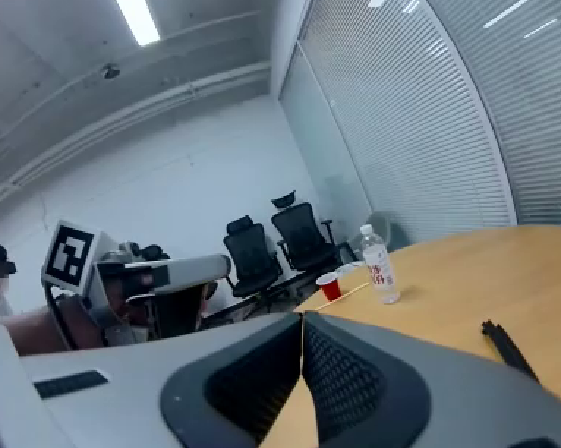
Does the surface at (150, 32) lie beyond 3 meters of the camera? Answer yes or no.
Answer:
no
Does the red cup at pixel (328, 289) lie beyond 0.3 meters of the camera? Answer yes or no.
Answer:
yes
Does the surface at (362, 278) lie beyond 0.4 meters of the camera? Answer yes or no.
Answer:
yes
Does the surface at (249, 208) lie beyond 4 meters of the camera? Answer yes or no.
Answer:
no
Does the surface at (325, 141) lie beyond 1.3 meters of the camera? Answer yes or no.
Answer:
yes
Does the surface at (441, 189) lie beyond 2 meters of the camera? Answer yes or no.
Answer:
no
